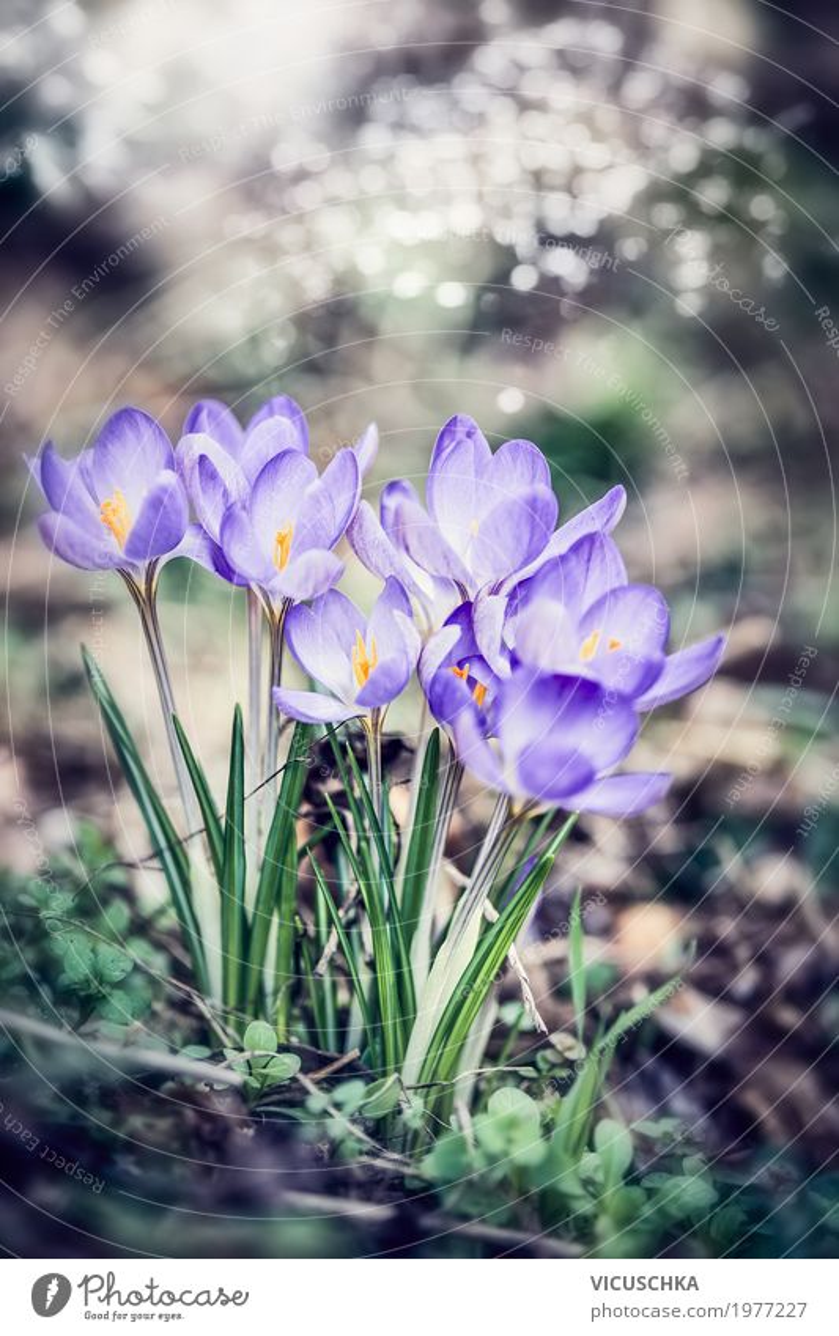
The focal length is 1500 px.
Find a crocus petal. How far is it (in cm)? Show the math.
Position in the image: (564, 716)
Opposite edges: (498, 701), (636, 734)
Size in pixels = sqrt((636 - 498)**2 + (734 - 701)**2) = 142 px
True size ~ 2.5 cm
Depth = focal length * true size / size in pixels = 1500 * 2.5 / 142 = 26.4 cm
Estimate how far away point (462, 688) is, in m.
0.27
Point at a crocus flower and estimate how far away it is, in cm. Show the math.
Position in the image: (597, 628)
Opposite edges: (506, 600), (717, 666)
Size in pixels = sqrt((717 - 506)**2 + (666 - 600)**2) = 221 px
True size ~ 4.0 cm
Depth = focal length * true size / size in pixels = 1500 * 4.0 / 221 = 27.1 cm
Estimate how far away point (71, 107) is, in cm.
36.6
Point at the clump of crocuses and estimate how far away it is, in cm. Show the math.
Position in the image: (427, 634)
Opposite edges: (282, 395), (446, 1107)
Size in pixels = sqrt((446 - 282)**2 + (1107 - 395)**2) = 731 px
True size ~ 14.0 cm
Depth = focal length * true size / size in pixels = 1500 * 14.0 / 731 = 28.7 cm
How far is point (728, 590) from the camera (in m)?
0.41
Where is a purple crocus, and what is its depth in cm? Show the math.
Position in the image: (471, 524)
Opposite edges: (361, 559), (619, 487)
Size in pixels = sqrt((619 - 361)**2 + (559 - 487)**2) = 268 px
True size ~ 5.0 cm
Depth = focal length * true size / size in pixels = 1500 * 5.0 / 268 = 28.0 cm
